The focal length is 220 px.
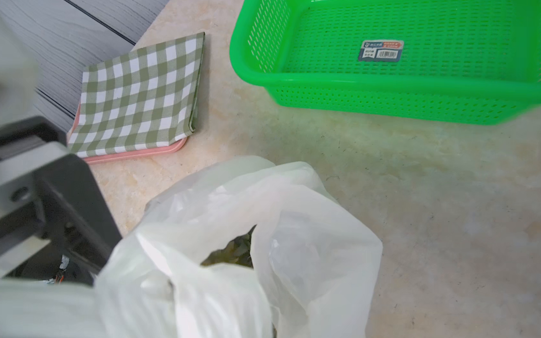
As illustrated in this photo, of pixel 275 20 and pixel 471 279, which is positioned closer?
pixel 471 279

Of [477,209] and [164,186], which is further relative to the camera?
[164,186]

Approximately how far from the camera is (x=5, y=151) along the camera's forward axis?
81 mm

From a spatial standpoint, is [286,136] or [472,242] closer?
[472,242]

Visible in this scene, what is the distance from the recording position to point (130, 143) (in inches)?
15.44

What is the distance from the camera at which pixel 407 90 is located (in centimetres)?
22.0

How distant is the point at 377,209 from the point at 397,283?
79mm

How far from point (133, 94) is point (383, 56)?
0.460m

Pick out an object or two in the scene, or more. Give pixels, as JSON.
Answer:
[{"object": "handle", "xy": [34, 315]}]

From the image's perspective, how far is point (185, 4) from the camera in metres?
0.509

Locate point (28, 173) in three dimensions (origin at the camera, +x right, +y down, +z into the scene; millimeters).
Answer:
(-99, 2, 81)

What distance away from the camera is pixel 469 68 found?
0.299 meters

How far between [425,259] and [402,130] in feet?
0.482

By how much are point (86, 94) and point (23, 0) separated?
0.525ft

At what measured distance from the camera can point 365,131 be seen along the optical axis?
30.8 cm

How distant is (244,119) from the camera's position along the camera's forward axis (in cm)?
37.0

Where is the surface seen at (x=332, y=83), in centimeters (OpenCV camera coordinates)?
(6.4, -8.2, 24.2)

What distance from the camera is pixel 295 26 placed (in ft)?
1.306
